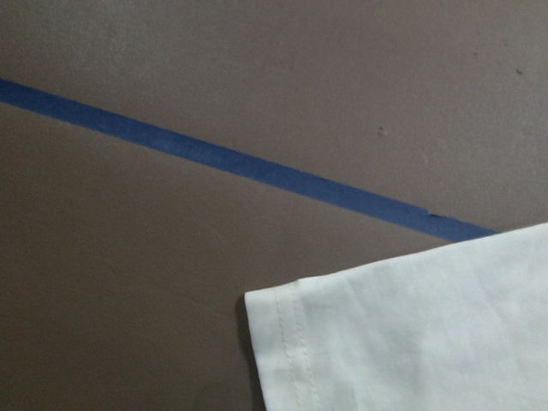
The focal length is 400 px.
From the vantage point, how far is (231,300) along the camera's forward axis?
155mm

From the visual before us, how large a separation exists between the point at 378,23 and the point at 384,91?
0.111 feet

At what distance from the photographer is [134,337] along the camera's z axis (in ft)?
0.496

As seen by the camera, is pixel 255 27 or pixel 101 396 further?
pixel 255 27

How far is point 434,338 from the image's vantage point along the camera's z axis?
15.3 cm

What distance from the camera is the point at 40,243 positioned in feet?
0.517

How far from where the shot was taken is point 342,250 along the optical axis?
0.160m

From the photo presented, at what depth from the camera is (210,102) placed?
172 mm

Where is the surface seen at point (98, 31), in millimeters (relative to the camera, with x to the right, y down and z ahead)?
(-79, -79, 178)

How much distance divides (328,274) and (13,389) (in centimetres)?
12.6

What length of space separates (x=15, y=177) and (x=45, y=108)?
3.2 cm

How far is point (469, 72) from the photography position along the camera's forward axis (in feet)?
0.584

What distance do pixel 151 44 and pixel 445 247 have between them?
153 mm

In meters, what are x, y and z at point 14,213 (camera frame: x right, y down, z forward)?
(-0.105, 0.002, 0.160)

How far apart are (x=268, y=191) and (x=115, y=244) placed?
0.212 ft

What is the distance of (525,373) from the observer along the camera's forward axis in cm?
15.1

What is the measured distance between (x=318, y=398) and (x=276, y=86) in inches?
5.02

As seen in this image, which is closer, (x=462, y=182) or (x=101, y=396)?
(x=101, y=396)

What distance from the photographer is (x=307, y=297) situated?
155mm

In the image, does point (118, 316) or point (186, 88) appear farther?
point (186, 88)

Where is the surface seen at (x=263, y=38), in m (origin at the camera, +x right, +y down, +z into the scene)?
(-0.005, -0.076, 0.179)
